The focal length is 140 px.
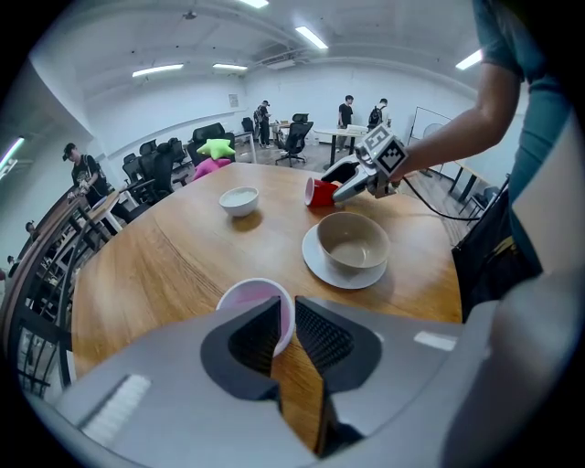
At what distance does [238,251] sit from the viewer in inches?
10.31

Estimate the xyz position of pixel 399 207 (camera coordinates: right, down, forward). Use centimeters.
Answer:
(32.6, -6.6, 33.2)

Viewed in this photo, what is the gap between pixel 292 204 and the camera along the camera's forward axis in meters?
0.37

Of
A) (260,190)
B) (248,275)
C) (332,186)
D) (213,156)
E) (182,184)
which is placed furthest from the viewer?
(213,156)

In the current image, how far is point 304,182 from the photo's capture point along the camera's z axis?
46.8cm

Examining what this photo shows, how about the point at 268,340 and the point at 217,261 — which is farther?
the point at 217,261

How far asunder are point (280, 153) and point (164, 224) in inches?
158.34

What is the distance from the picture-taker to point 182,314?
170 millimetres

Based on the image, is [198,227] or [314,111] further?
[314,111]

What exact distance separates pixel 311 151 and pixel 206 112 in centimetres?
415.1

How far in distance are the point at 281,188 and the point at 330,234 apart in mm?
263

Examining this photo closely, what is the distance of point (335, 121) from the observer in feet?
11.89

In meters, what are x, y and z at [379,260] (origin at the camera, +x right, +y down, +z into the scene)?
(0.134, 0.044, 0.176)

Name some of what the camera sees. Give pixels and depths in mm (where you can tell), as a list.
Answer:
- white plate (320, 270): 211 mm
- pink cup (246, 297)

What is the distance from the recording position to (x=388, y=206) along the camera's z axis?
0.34 metres

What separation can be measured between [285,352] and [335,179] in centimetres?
38.6

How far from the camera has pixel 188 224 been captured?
340mm

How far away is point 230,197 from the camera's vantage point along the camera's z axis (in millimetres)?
355
